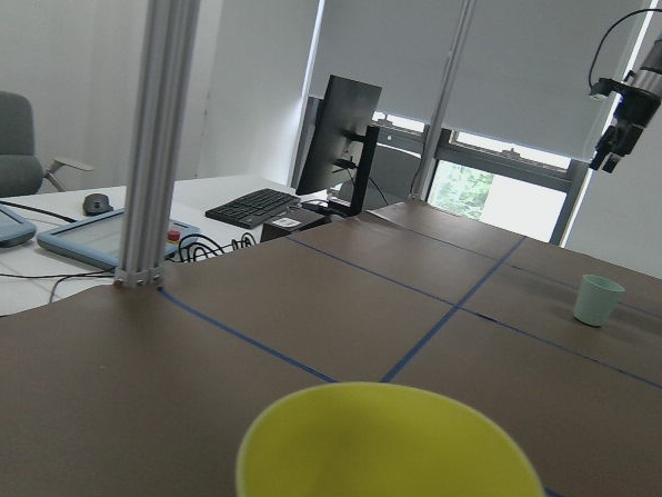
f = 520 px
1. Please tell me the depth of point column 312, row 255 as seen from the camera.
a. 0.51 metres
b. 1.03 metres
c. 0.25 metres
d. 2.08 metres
b.
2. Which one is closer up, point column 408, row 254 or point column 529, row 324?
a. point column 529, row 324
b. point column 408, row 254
a.
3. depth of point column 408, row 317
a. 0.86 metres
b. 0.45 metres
a.
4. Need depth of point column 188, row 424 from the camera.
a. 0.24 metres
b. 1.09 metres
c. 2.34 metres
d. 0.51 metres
d.
